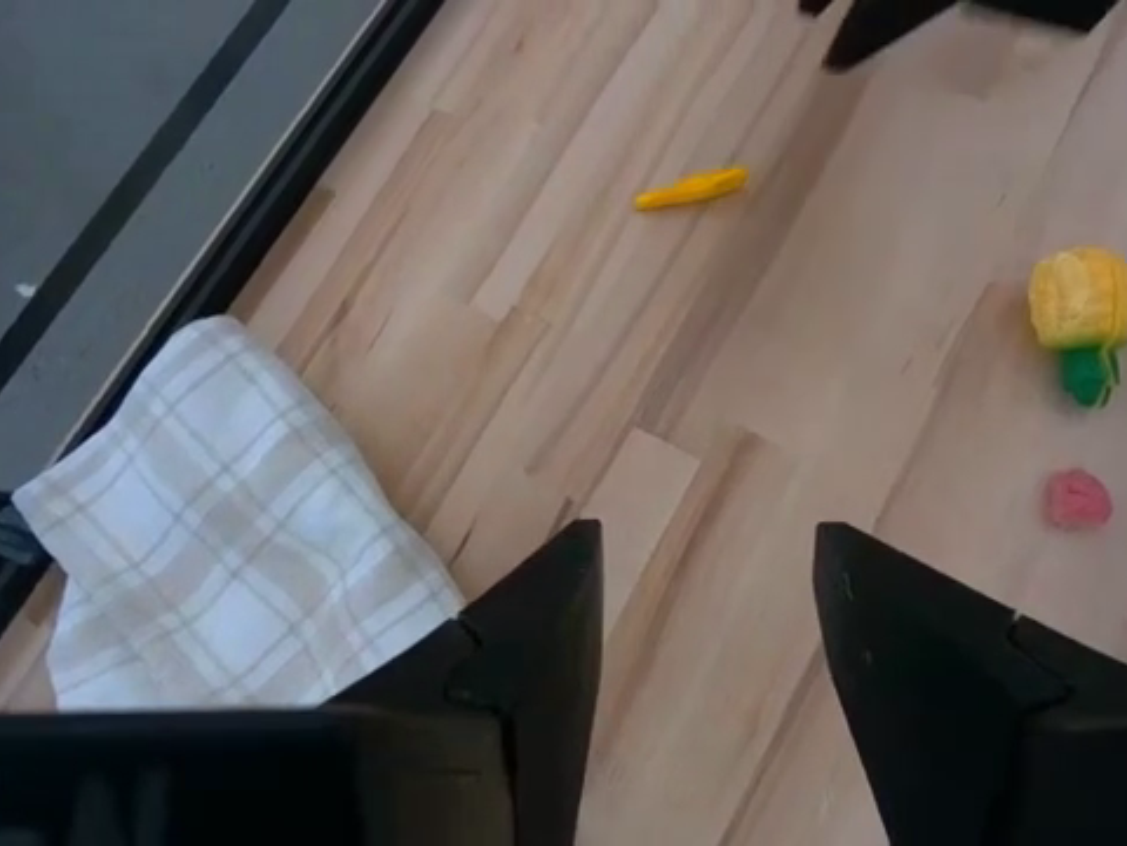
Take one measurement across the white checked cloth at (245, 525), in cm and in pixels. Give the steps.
Real size ≈ 18.0 cm
Opposite edges: (52, 668), (352, 446)
Size in pixels = √((352 - 52)² + (668 - 446)²) = 373 px
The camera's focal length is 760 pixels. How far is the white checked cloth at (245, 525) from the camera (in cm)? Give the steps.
Depth = focal length × real size / size in pixels = 760 × 18.0 / 373 = 36.7 cm
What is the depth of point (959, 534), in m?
0.38
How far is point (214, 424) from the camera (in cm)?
36.9
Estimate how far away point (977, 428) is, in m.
0.39
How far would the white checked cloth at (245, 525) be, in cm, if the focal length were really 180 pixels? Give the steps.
Depth = focal length × real size / size in pixels = 180 × 18.0 / 373 = 8.7 cm
